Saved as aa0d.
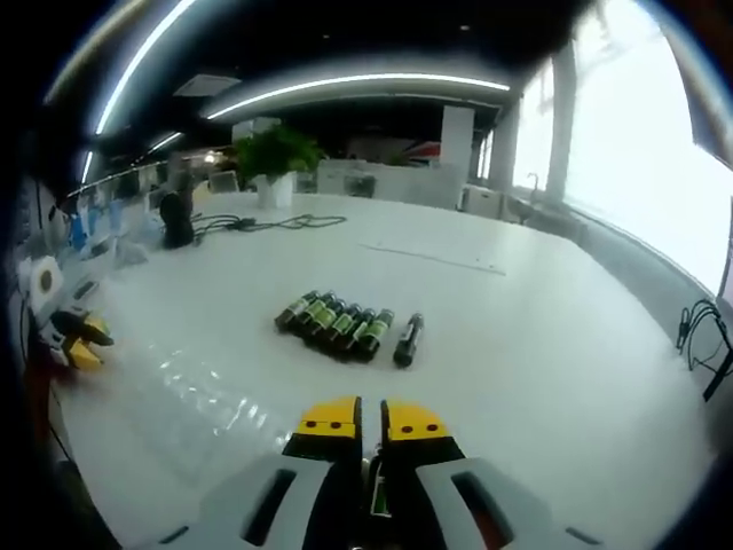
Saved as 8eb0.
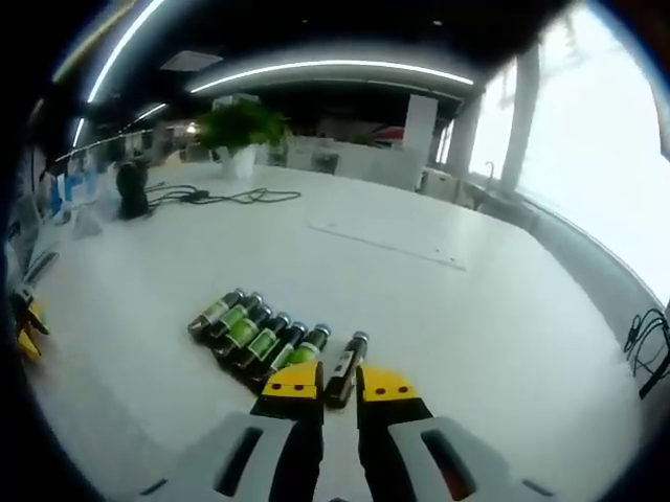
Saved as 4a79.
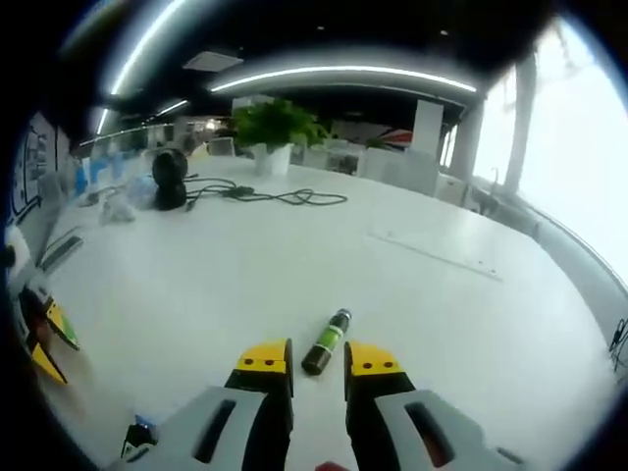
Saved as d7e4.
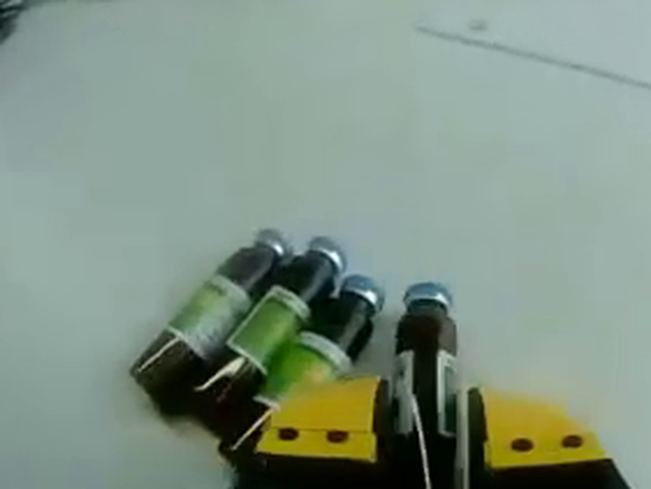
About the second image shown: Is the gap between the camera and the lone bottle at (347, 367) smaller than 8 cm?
no
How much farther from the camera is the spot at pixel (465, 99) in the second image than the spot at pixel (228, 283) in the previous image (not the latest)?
299 cm
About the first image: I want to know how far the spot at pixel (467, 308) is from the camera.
approx. 30 cm
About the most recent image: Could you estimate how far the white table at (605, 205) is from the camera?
approx. 18 cm
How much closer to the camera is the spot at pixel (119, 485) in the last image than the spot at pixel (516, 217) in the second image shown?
101 cm
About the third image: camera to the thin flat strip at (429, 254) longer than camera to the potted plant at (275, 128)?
no
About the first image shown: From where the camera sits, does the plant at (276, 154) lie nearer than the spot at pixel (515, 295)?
no
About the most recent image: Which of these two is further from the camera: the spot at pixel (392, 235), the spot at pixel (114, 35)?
the spot at pixel (114, 35)
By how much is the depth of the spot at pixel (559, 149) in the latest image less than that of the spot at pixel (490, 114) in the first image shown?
346 cm
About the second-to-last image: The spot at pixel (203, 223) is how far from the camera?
approx. 34 cm
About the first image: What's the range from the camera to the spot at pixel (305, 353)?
approx. 21 cm
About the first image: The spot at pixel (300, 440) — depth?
approx. 7 cm
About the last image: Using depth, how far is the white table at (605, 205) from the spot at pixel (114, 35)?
approx. 36 cm
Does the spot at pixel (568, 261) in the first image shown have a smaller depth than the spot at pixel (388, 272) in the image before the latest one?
no
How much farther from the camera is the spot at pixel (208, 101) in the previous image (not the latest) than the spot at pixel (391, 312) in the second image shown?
368 cm
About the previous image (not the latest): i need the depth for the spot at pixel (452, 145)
approx. 394 cm
